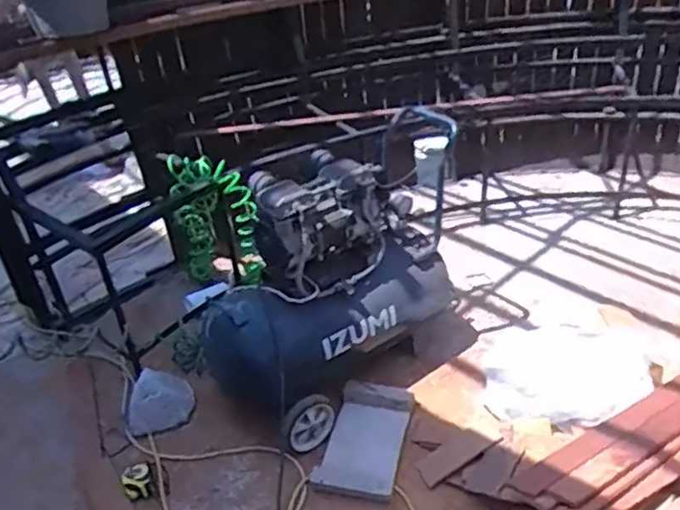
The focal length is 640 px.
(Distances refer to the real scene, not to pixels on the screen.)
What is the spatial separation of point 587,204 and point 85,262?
1803mm

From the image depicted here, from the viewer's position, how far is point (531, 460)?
1.320 m

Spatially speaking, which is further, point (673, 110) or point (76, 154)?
point (673, 110)

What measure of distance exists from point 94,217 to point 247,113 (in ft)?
2.300

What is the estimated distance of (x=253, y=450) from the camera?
148.9 cm

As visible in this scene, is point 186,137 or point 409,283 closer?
point 409,283

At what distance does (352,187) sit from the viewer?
4.793 ft

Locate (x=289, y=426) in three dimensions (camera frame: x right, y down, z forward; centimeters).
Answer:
(-11.4, 38.9, 143.0)

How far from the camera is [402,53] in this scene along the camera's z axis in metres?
2.494

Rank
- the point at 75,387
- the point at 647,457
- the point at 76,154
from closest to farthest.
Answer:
the point at 647,457, the point at 75,387, the point at 76,154

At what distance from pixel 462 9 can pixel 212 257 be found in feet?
4.877

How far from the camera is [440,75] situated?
2.568 meters

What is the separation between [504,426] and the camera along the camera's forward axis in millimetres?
1435

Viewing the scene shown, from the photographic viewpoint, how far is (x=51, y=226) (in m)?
1.824

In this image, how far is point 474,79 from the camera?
2656 millimetres

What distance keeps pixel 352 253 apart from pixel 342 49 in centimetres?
128.6

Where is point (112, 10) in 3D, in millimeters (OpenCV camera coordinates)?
(-820, -882, 2311)

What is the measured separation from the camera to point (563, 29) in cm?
265.8

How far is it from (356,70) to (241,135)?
20.02 inches

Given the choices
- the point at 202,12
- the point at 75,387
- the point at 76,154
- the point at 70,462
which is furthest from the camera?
the point at 202,12

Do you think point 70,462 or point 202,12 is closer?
point 70,462

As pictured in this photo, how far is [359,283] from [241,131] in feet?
3.394

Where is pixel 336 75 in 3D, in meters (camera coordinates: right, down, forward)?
(-0.013, -0.692, 2.464)
